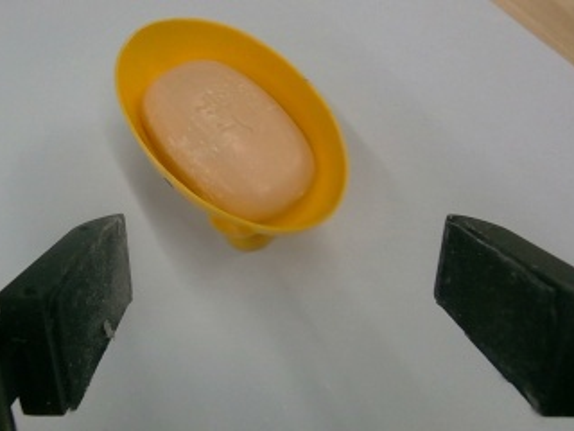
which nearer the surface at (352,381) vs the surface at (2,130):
The surface at (352,381).
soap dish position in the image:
(232,126)
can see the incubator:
No.
